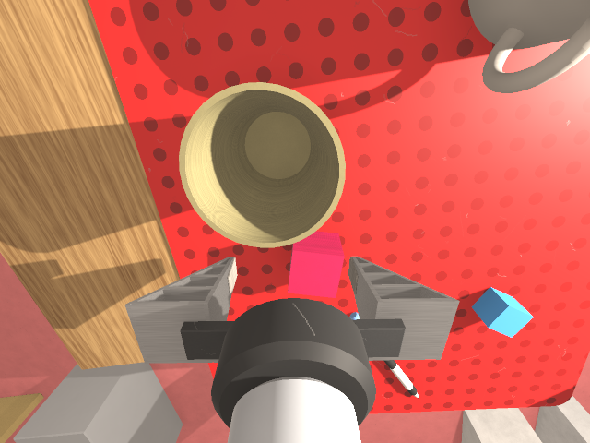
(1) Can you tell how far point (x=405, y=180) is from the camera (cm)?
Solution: 23.0 cm
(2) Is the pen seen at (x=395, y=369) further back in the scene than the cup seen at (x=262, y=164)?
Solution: yes
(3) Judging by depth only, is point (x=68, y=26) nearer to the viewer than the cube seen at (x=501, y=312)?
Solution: yes
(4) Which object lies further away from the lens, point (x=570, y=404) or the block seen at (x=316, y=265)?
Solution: point (x=570, y=404)
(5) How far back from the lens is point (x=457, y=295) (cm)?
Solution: 27.3 cm
